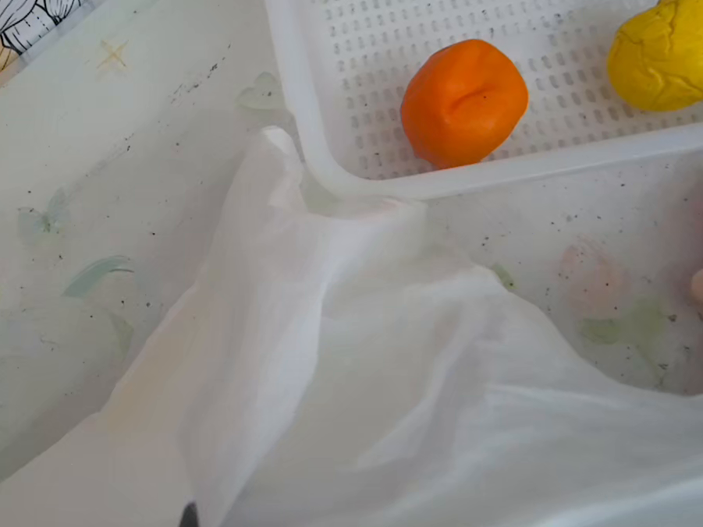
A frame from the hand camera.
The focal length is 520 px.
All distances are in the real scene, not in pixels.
straight-line distance the spot at [150, 171] to the spot at [572, 267]:
303 mm
straight-line distance the spot at [147, 284] to the spot at [22, 82]:
215 mm
straight-line distance the spot at [106, 169] to the spot at [628, 359]:
377 mm
range to the spot at [150, 171]:
389 mm
